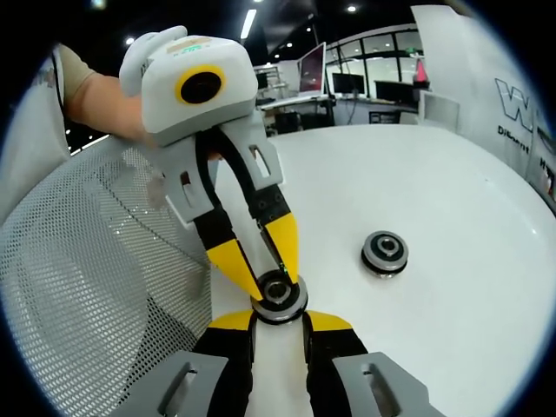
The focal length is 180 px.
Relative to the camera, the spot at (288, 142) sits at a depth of 18.6 inches.
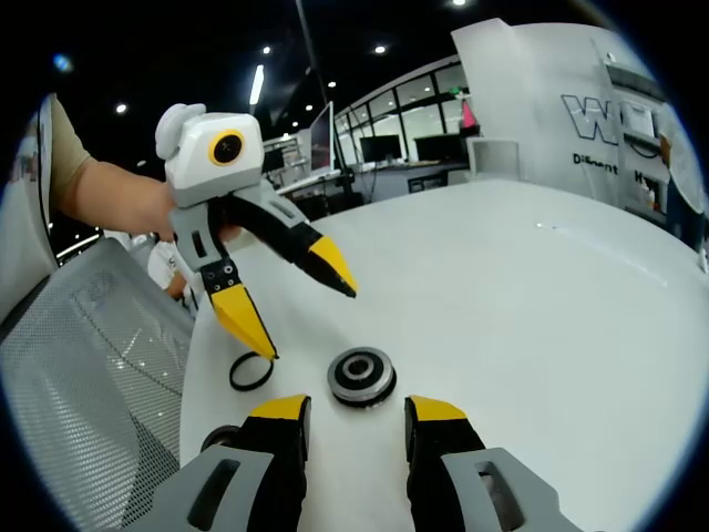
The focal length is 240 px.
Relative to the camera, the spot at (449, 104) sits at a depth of 97.4 inches.
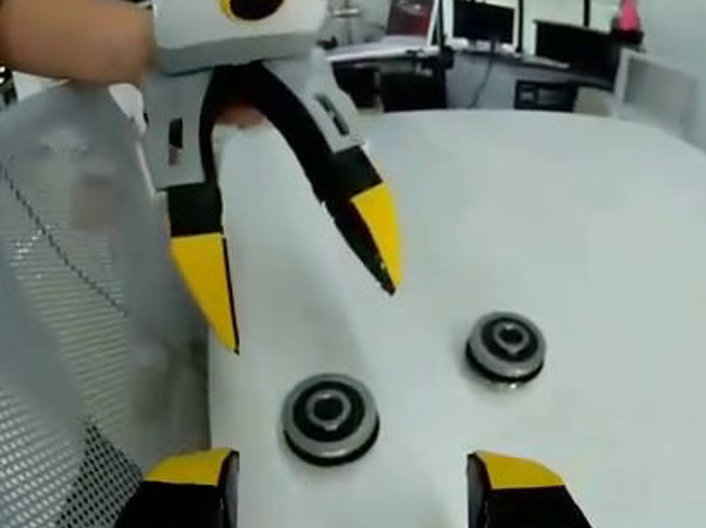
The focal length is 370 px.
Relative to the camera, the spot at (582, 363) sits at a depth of 7.0 inches.
